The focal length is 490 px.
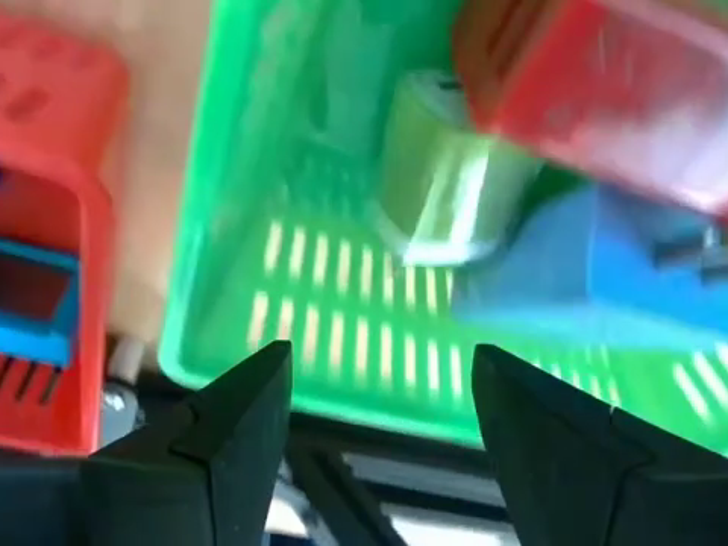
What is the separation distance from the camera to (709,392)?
5.50 inches

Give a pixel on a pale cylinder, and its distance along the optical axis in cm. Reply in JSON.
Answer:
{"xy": [443, 167], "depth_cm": 10.2}

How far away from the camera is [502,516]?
0.973 feet

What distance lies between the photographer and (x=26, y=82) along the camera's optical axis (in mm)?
86

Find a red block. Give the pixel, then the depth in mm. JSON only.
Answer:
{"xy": [634, 91], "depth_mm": 72}

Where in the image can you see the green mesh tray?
(299, 260)

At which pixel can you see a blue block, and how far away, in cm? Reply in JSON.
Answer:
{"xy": [619, 281], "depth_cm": 9.9}

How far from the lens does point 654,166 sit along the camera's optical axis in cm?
8.1

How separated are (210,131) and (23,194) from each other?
4.26 inches

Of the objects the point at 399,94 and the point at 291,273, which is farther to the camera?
the point at 291,273

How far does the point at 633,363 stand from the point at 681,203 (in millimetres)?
84

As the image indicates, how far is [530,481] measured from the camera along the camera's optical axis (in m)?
0.08

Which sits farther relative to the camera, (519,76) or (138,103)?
(138,103)

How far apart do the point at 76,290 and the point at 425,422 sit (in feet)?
0.37

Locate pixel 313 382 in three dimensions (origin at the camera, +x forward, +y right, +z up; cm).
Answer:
(12.1, -1.3, -2.7)

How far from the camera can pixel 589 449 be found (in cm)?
6.6

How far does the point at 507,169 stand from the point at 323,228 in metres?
0.06

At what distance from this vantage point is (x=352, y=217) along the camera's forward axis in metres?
0.14

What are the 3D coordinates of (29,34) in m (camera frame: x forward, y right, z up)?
(0.103, -0.074, 0.053)

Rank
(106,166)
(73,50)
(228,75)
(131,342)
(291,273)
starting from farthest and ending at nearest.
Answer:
(131,342)
(291,273)
(73,50)
(106,166)
(228,75)

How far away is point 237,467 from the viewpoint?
2.65 inches
